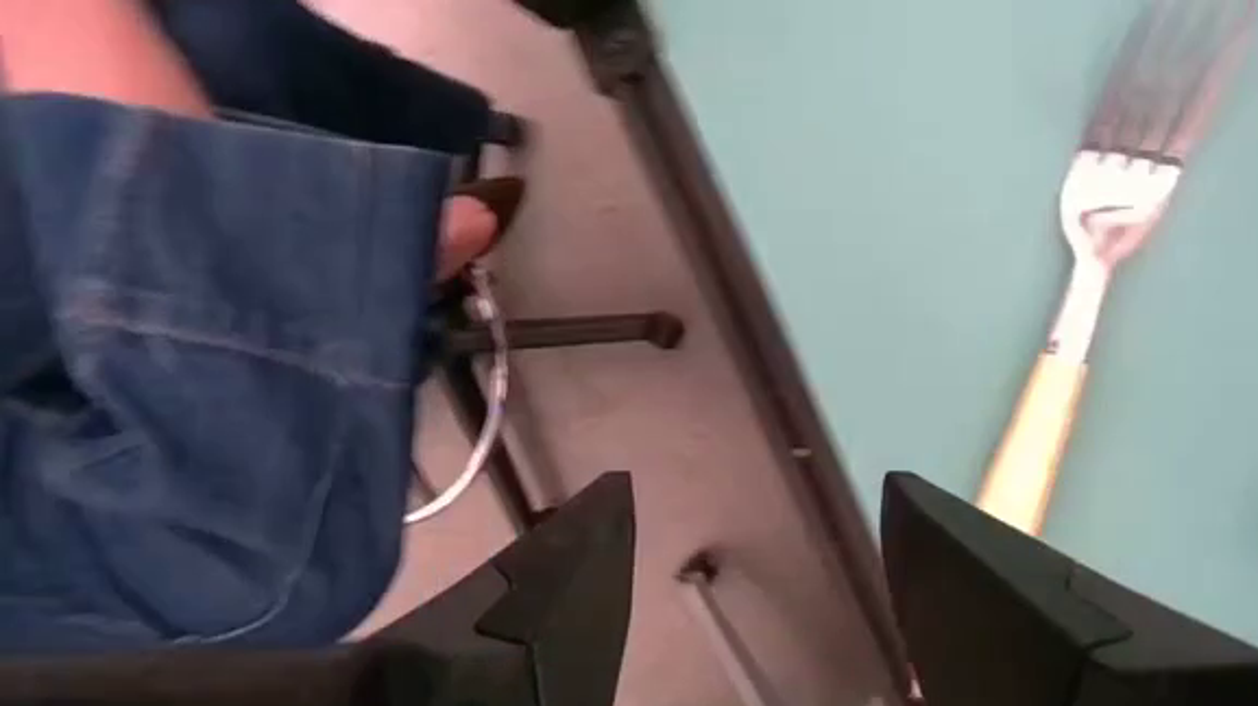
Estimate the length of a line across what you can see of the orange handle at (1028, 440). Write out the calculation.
True size ≈ 1.6 cm
Edges: (1006, 434), (1062, 451)
Size in pixels = sqrt((1062 - 1006)^2 + (451 - 434)^2) = 59 px
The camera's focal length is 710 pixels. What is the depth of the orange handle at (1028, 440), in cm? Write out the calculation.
Depth = focal length * true size / size in pixels = 710 * 1.6 / 59 = 19.3 cm
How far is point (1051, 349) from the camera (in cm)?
20.2
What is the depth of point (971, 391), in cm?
21.1
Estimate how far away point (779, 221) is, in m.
0.217
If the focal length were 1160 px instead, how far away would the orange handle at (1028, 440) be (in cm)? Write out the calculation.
Depth = focal length * true size / size in pixels = 1160 * 1.6 / 59 = 31.5 cm
